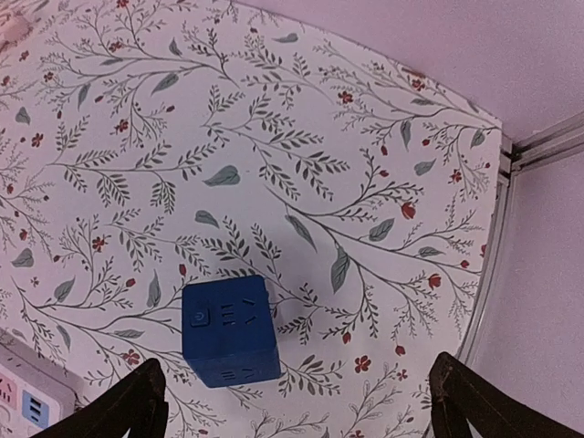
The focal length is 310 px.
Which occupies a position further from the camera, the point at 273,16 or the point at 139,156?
the point at 273,16

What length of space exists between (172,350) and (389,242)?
0.217m

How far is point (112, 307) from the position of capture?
23.7 centimetres

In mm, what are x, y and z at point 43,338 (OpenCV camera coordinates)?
(-245, 119, 221)

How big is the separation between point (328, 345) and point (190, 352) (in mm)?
130

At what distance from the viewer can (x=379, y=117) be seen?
0.967ft

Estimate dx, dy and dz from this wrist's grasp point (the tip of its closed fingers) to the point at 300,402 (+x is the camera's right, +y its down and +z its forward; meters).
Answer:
(0.005, 0.114, 0.154)

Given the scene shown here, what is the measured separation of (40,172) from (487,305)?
0.522m

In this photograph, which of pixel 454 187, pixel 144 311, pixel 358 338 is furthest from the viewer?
pixel 454 187

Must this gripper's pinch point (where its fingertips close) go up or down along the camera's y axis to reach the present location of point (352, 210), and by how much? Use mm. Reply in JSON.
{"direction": "up", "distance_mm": 59}

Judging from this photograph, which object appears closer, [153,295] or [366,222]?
[153,295]

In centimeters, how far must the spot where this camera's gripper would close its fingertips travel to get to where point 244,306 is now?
11.0

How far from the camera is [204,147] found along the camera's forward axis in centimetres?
26.8

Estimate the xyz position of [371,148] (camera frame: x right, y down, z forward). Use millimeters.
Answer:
(76, -66, 289)

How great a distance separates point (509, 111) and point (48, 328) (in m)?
0.553

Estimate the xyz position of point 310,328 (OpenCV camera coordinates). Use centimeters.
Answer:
(1.5, 9.6, 25.8)

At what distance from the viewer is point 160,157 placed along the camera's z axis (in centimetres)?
26.1

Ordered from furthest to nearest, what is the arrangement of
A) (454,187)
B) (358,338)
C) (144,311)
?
1. (454,187)
2. (358,338)
3. (144,311)

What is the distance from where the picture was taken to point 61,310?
22.9cm

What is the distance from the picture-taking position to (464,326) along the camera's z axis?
27.7 centimetres

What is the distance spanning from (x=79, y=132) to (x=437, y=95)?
1.266 ft

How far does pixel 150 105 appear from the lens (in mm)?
266

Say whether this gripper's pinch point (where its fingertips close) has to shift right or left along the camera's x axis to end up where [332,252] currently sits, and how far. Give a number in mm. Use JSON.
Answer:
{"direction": "right", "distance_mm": 33}

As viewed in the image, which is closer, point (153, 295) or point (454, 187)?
point (153, 295)

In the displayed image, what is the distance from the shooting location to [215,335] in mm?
182

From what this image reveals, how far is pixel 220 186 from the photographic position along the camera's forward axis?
10.43 inches
